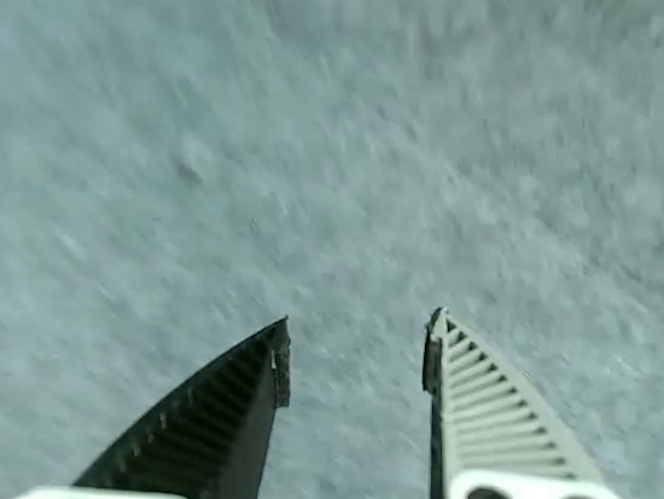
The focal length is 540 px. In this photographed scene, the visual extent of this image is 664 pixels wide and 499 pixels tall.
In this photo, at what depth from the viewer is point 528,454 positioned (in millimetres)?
85

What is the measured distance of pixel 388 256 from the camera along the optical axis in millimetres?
216

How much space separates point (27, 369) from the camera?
0.234m

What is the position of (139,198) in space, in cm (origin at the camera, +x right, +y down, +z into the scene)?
(-8.0, -2.1, 22.4)

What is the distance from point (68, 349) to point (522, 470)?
20.5 cm

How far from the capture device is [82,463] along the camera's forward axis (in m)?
0.233

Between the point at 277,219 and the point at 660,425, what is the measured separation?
6.53 inches

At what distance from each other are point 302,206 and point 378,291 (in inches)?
1.80

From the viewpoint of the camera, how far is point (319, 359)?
22.0cm

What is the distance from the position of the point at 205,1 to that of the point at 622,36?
0.157 metres

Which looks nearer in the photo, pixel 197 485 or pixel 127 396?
pixel 197 485

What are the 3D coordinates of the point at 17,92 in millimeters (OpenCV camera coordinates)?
(-131, -65, 225)

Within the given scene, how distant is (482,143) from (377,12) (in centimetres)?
6.4

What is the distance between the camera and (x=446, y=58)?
209 mm

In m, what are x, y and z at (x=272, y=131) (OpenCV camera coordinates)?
(-0.024, -0.047, 0.217)

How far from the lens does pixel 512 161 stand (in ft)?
0.685

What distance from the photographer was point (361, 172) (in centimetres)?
21.4

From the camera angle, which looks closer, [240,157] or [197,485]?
[197,485]

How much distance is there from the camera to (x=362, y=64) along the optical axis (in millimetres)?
212

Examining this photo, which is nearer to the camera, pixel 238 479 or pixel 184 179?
pixel 238 479

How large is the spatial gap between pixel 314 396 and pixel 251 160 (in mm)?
99
